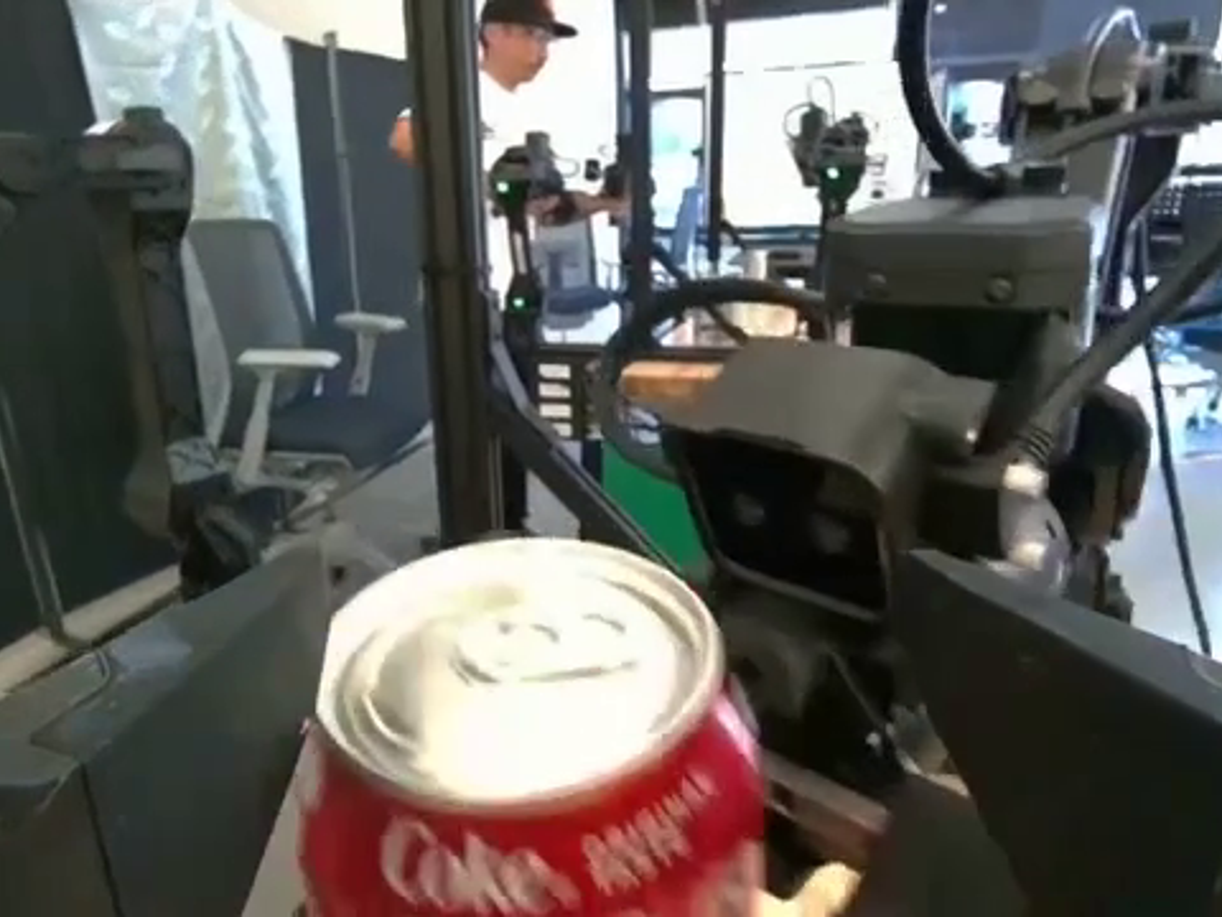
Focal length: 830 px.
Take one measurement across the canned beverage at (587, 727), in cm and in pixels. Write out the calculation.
Physical size ≈ 5.1 cm
Edge pixels: (316, 727), (744, 727)
Size in the image = 744 - 316 = 428 px
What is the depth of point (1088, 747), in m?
0.07
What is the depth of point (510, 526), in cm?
57.7
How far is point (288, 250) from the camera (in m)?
2.73
